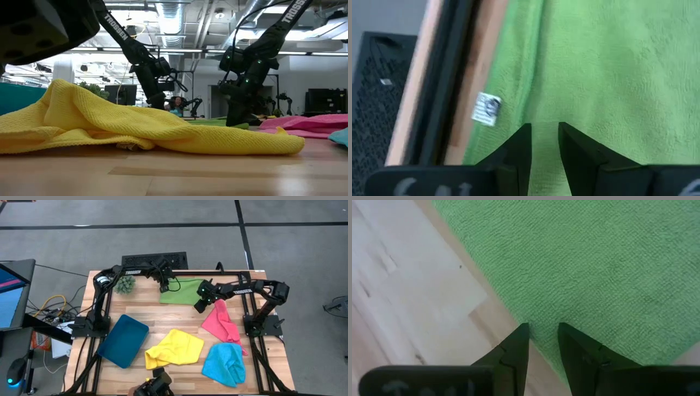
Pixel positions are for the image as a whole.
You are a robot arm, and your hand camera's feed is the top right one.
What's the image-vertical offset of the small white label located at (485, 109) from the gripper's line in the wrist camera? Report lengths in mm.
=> Up 6 millimeters.
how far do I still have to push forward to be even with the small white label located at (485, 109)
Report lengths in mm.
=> 20 millimeters.
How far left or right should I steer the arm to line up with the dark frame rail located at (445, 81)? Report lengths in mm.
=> Left 69 millimeters.
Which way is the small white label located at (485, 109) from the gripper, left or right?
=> Left.
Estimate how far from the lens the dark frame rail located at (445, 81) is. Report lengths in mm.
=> 125 millimeters.
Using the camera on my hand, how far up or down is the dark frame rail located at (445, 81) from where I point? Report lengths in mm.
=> Up 25 millimeters.
